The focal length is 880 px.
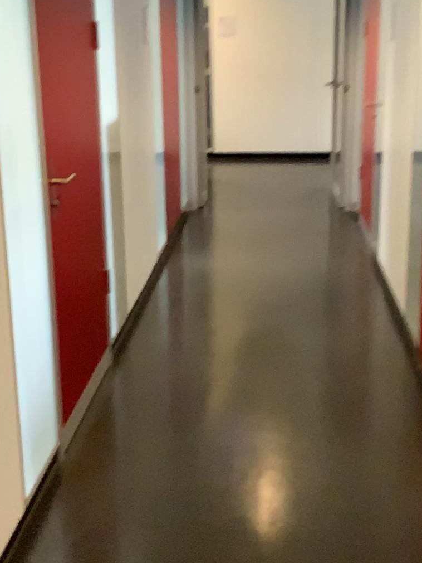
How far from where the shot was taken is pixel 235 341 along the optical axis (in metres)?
4.63

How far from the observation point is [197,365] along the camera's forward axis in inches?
170

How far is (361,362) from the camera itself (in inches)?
169

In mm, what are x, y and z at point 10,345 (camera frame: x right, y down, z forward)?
(-609, 193, 2693)

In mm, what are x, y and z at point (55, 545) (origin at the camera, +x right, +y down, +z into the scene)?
(-488, 830, 2810)

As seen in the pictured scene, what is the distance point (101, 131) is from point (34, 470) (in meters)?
1.40

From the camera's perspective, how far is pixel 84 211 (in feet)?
11.3

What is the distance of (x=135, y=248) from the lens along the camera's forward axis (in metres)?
4.83

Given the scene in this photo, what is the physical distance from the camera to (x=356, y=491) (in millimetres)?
3122

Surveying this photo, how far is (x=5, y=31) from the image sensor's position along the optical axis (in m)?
2.51

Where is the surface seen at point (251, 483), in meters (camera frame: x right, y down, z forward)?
(0.15, 0.72, 3.19)

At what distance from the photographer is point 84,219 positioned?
344cm

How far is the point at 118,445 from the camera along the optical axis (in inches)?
138
